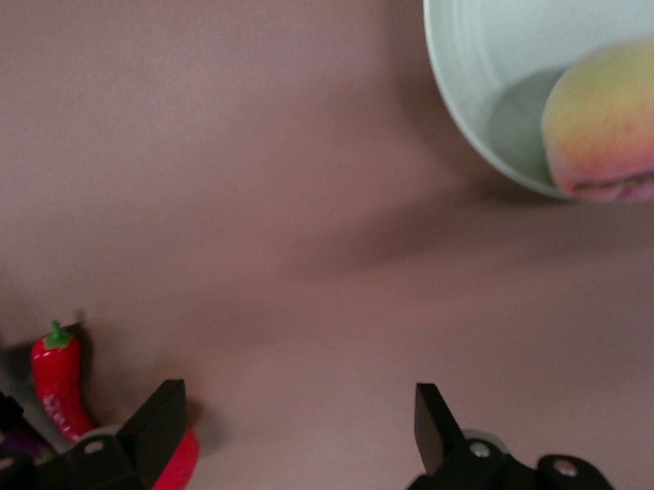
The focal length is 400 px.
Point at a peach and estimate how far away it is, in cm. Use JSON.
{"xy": [603, 123], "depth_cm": 19.3}
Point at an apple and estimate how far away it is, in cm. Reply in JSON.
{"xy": [185, 464], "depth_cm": 32.4}
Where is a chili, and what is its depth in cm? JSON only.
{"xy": [56, 388], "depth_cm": 33.1}
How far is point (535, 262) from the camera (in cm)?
27.7
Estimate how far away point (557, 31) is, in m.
0.21
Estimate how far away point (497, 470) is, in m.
0.10
